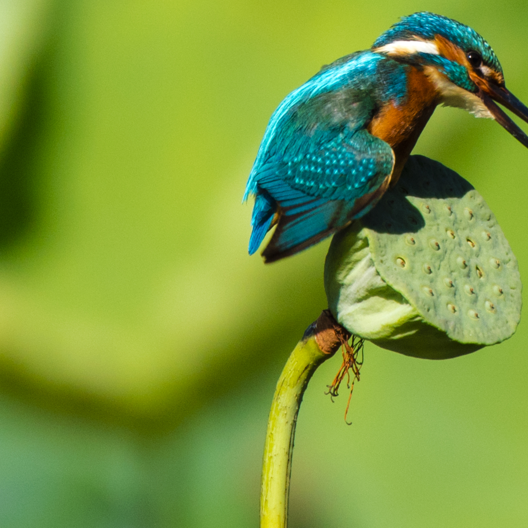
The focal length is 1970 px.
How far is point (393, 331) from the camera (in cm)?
70.8
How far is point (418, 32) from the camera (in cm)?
77.1
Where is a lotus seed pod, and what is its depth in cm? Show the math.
Pixel: (426, 268)
Edges: (349, 225), (516, 325)
Size in pixels = √((516 − 349)² + (325 − 225)²) = 195 px
Real size ≈ 7.1 cm
Depth = focal length × real size ÷ size in pixels = 1970 × 7.1 ÷ 195 = 71.7 cm
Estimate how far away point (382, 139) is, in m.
0.742
